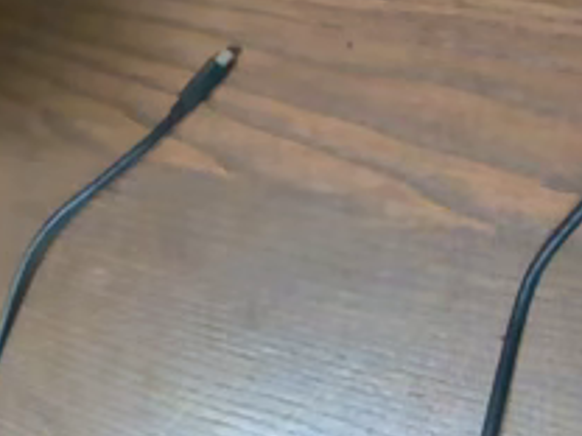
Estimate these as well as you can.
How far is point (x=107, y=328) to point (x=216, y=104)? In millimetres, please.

Around 107 mm, point to point.

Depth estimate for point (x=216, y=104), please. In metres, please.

Maybe 0.383 m.

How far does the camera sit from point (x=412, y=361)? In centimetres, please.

It's roughly 35.0 cm from the lens.

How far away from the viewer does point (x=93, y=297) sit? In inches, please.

Estimated at 15.6 in.

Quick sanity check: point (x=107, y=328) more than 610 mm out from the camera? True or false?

false

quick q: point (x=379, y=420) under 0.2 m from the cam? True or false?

false

